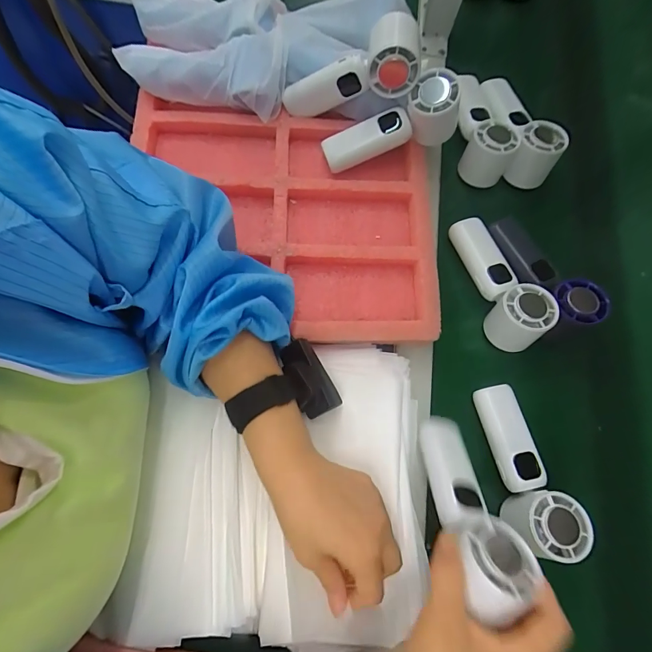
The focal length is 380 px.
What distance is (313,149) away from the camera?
0.46 m

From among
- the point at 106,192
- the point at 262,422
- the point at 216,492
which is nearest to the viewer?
the point at 106,192

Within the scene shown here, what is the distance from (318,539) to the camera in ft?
0.92

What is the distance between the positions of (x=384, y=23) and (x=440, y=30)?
20.2 centimetres

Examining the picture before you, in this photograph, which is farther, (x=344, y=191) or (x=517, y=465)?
(x=344, y=191)

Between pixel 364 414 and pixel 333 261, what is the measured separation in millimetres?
161

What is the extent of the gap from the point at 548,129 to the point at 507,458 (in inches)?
14.64

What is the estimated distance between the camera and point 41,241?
0.604 ft

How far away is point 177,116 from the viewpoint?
1.435ft

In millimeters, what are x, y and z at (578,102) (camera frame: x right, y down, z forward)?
(482, -426, 726)

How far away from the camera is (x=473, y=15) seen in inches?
22.52

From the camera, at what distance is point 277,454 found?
298 millimetres

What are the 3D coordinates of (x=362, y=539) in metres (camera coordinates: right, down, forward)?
(0.027, 0.156, 0.279)

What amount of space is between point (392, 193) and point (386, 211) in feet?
0.07

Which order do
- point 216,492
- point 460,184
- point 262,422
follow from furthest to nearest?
point 460,184, point 216,492, point 262,422

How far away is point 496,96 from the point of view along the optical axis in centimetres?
49.5

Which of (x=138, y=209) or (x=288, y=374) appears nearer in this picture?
(x=138, y=209)

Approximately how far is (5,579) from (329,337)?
0.28 m

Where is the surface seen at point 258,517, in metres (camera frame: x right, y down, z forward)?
(-0.060, 0.169, 0.335)

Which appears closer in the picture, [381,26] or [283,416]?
[283,416]

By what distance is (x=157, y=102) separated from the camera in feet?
1.46

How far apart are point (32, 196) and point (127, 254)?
62 mm

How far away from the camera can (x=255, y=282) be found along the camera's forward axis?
317mm
